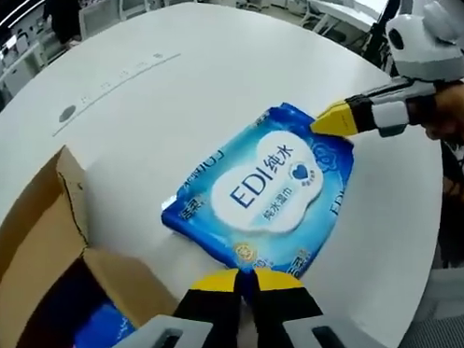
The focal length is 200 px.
Operator: Give me the width of the blue wet-wipe pack at (258, 204), please. Measure in cm.
Robot: Approximately 11.9 cm.
Operator: So how far away from us is the blue wet-wipe pack at (258, 204) in this picture, in cm?
Robot: Approximately 15.2 cm.
